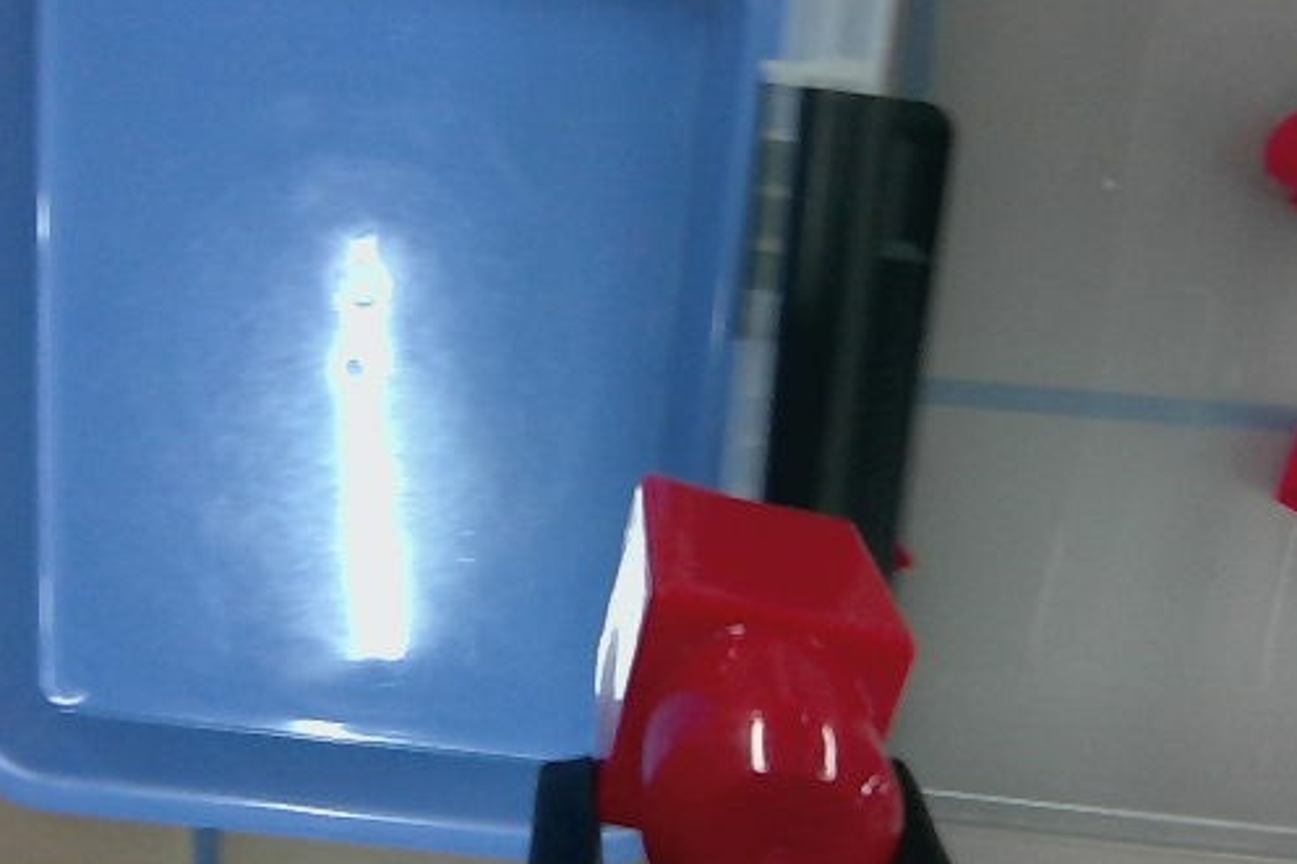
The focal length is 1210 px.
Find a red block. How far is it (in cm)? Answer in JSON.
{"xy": [763, 674], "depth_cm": 13.3}
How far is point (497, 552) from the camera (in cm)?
42.2
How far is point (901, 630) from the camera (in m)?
0.148
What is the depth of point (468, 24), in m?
0.379
